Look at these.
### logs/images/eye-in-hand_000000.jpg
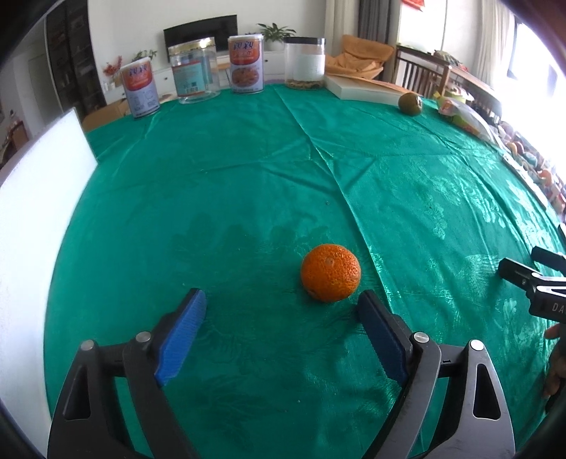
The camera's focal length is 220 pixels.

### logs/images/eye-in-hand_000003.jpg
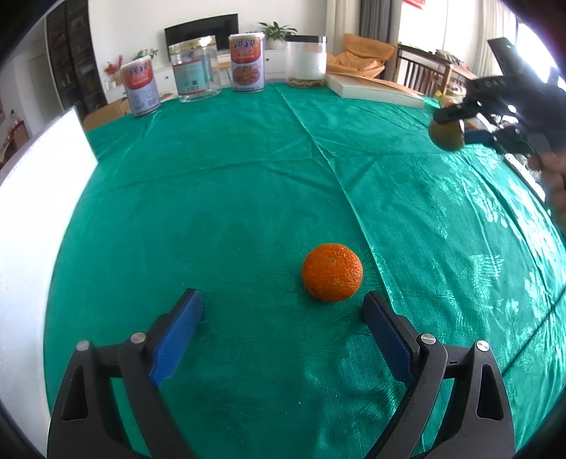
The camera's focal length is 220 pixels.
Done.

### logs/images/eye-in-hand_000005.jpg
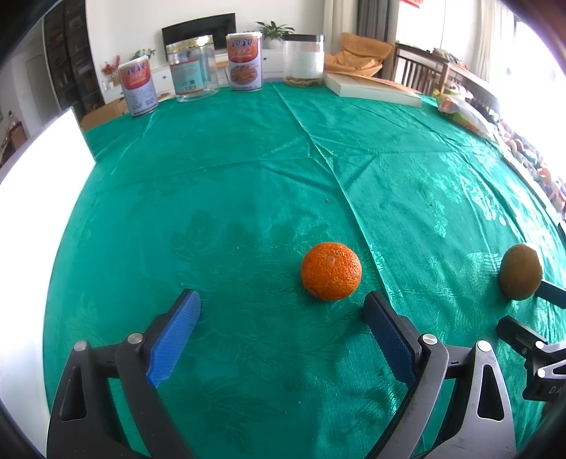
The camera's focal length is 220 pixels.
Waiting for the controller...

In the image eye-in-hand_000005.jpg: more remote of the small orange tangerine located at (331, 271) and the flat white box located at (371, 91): The flat white box.
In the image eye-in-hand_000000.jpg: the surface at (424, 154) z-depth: 8.7 in.
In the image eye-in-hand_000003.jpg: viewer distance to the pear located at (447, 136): 6.4 in.
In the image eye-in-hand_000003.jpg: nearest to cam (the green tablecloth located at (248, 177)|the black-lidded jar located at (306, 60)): The green tablecloth.
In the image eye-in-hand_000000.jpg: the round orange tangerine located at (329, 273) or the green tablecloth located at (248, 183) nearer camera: The round orange tangerine.
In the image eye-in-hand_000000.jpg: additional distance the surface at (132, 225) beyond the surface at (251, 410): 2.8 in.
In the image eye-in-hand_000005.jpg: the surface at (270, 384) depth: 3.5 in.
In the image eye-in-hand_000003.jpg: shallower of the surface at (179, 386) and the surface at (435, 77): The surface at (179, 386).
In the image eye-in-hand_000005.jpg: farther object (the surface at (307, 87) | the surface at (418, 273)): The surface at (307, 87).
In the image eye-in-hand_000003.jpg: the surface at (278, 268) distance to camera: 5.0 in.
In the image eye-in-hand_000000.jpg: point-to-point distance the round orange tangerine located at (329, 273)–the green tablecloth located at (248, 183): 4.2 in.
